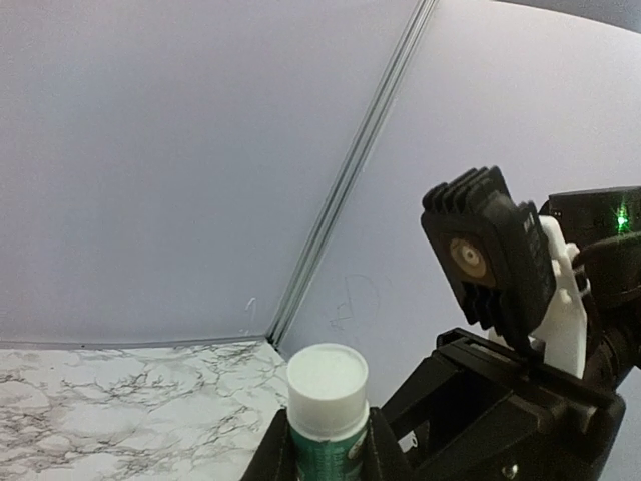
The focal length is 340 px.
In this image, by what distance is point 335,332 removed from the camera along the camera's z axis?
732 mm

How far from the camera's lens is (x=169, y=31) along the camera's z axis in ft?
1.243

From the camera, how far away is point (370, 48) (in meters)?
0.642

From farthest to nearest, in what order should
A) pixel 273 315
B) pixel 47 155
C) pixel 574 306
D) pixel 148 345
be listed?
1. pixel 273 315
2. pixel 148 345
3. pixel 47 155
4. pixel 574 306

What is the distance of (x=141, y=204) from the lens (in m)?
0.475

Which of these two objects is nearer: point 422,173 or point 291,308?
point 422,173

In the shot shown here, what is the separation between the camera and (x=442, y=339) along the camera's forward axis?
0.160 m

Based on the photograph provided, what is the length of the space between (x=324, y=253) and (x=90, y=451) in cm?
60.9

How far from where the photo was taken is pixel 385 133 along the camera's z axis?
0.710 meters

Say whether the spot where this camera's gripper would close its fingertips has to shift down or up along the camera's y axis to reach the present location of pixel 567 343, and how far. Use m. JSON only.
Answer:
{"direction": "up", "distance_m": 0.017}

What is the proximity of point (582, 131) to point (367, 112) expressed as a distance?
45.4 cm

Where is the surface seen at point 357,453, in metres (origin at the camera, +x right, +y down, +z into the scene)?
(0.008, 0.052, 0.074)

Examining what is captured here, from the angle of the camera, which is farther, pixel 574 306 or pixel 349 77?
pixel 349 77

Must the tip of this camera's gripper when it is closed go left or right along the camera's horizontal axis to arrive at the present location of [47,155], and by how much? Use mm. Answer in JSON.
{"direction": "left", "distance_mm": 379}

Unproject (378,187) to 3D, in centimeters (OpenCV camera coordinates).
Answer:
(10.9, -12.6, 70.6)

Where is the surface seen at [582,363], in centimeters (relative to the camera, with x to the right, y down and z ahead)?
(9.8, 4.4, 9.9)

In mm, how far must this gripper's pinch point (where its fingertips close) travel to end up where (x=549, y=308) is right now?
88

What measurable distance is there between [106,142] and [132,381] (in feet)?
1.196

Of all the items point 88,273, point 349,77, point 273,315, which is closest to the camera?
point 88,273

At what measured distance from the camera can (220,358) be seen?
24.58 inches

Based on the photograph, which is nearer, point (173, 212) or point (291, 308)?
point (173, 212)

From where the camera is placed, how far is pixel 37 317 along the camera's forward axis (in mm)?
400

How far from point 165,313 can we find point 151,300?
0.044 m

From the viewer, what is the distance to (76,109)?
1.125 feet

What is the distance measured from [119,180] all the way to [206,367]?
364 millimetres

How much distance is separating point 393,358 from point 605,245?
551 mm

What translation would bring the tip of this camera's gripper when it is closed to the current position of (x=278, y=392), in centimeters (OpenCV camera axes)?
(-9.2, 22.4, 51.1)
